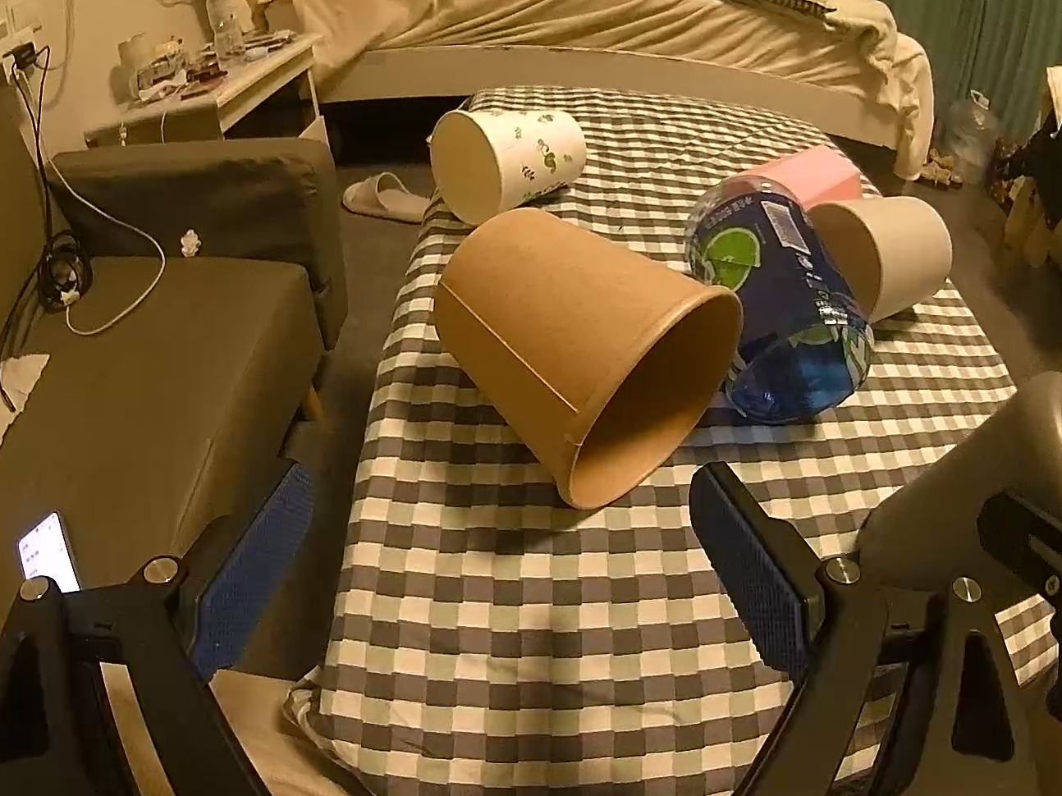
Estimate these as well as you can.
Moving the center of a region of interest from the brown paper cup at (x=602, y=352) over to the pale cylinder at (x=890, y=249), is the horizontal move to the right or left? right
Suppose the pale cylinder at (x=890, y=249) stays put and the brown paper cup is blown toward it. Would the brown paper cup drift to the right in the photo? yes
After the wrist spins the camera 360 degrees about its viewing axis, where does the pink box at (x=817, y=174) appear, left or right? right
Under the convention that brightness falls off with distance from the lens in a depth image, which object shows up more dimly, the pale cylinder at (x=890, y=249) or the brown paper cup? the pale cylinder
